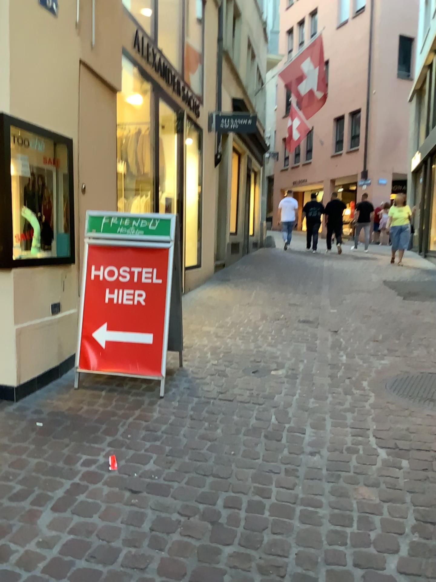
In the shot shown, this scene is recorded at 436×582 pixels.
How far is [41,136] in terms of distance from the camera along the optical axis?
126 inches

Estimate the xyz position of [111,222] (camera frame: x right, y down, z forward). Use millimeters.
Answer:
(-712, -416, 3248)

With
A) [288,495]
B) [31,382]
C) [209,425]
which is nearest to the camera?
[288,495]

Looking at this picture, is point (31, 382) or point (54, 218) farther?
point (54, 218)

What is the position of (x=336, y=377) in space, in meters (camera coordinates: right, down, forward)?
(0.85, 0.66, 3.44)

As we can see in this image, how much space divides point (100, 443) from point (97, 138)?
2376 mm

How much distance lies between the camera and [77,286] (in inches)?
141

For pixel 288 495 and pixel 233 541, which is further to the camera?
pixel 288 495

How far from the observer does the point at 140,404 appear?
2928 mm

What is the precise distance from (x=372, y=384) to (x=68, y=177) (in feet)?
8.59

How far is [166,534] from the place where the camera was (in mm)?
1782

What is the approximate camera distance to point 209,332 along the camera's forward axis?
450 centimetres

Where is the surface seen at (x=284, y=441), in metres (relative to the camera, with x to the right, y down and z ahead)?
(0.35, 0.81, 2.51)

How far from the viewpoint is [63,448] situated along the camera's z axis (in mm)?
2367

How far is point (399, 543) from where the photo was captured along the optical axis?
175 centimetres

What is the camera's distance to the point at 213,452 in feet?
7.79

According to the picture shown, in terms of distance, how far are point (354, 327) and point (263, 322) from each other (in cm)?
89

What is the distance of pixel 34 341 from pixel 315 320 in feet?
9.48

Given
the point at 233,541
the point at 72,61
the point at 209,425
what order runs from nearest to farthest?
the point at 233,541
the point at 209,425
the point at 72,61

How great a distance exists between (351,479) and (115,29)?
12.6 feet

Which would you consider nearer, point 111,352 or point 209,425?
point 209,425

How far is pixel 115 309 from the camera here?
10.5 ft

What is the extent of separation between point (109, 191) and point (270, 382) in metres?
2.01
